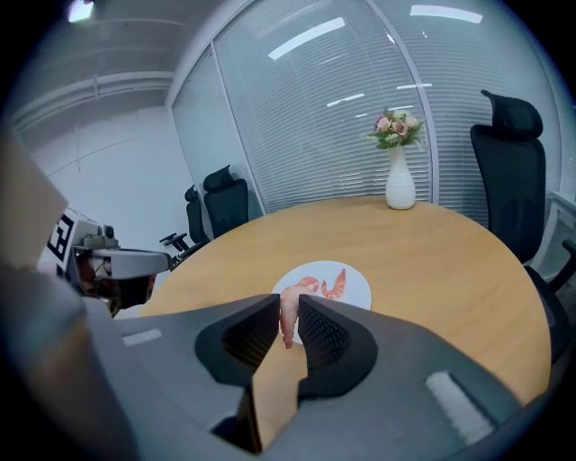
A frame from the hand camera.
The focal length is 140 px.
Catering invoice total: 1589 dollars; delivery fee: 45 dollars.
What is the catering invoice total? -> 1589 dollars
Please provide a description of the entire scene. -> A gripper with dark fingertips is holding a pinkish, shrimp-like item above a white plate on a wooden table, and similar items rest on the plate. A white vase of flowers stands farther back on the table, and black office chairs are placed around it. Behind the table are large glass panels with horizontal blinds.
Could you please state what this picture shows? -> The picture shows a gripper holding a pinkish, shrimp-like item over a white plate on a wooden table in an office-like room.
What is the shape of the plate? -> The plate is round.
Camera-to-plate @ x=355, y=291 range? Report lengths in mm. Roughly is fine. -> ~171 millimeters
